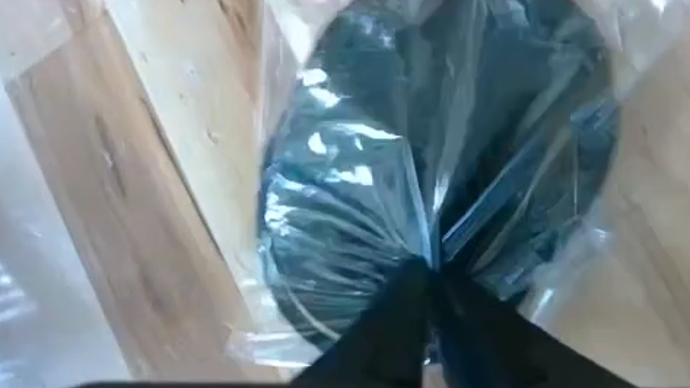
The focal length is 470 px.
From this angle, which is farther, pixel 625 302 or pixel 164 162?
pixel 164 162

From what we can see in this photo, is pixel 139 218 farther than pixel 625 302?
Yes

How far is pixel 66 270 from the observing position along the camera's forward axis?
0.476 ft

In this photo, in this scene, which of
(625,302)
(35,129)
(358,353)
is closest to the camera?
(358,353)

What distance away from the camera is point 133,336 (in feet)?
0.455

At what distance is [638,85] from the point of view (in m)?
0.101

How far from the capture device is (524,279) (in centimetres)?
10.7

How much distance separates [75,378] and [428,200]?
0.387 ft

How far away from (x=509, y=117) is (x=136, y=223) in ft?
0.344

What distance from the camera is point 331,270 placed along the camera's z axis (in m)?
0.118

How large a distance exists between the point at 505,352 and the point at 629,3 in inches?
3.40

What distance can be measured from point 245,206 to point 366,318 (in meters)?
0.062

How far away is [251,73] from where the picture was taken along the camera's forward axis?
128mm

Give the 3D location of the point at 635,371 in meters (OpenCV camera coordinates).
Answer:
(0.067, 0.041, 0.101)

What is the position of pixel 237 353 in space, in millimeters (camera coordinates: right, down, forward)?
(-29, 44, 130)

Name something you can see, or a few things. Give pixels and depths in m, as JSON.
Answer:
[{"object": "dark round toiletry", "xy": [444, 165], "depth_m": 0.108}]

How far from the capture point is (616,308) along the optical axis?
102 millimetres

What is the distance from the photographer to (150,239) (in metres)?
0.137
